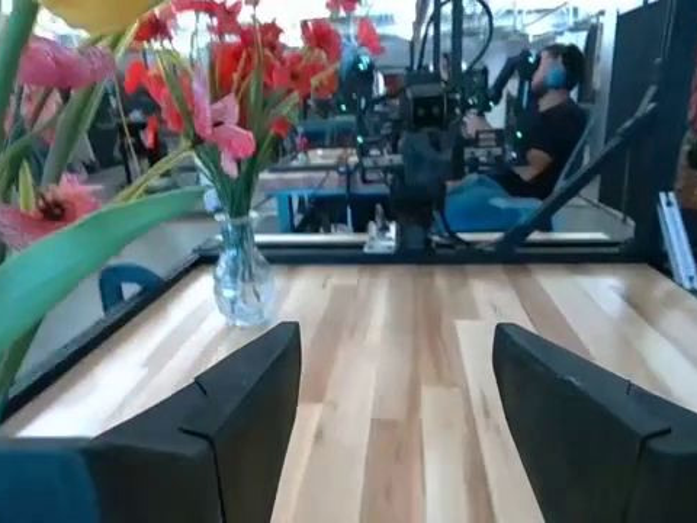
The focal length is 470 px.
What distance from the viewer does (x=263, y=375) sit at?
0.251 feet

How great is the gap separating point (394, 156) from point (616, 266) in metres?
0.403

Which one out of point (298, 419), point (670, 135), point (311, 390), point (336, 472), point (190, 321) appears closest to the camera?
point (336, 472)

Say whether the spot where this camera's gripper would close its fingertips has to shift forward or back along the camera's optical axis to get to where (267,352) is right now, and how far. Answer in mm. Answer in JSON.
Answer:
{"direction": "back", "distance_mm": 23}

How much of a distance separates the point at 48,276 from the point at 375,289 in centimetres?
57.5

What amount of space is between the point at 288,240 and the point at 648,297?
23.28 inches

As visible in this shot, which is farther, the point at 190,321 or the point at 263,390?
the point at 190,321

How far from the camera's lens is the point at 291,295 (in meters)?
0.667

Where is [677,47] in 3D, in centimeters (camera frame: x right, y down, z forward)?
(44.5, -29.0, 62.2)

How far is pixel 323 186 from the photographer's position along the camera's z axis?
182.6cm

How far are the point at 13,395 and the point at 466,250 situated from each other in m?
0.610

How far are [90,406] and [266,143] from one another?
299mm

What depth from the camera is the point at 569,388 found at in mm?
74

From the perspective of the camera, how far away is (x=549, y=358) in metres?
0.085

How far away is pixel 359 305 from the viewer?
623 millimetres

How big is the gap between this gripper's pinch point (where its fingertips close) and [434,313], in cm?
49.5

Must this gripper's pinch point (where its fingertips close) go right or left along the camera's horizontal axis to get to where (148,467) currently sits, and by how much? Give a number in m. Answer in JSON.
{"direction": "left", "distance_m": 0.031}

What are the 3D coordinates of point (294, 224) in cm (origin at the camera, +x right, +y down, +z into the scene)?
(-22.1, -15.0, 192.7)

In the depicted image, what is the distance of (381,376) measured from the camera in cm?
46.1

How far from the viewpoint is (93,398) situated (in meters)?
0.447

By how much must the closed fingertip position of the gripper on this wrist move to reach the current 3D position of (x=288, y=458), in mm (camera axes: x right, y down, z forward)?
(-59, 131, 251)

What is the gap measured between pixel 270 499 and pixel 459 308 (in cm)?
53.7

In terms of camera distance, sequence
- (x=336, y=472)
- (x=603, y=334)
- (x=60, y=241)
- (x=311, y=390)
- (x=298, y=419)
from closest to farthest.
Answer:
(x=60, y=241)
(x=336, y=472)
(x=298, y=419)
(x=311, y=390)
(x=603, y=334)

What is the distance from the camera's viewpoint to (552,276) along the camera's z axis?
27.02 inches

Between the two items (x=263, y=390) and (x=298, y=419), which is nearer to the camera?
(x=263, y=390)

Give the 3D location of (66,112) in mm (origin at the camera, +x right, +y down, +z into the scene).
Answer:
(-92, -48, 154)

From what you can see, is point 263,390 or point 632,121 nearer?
point 263,390
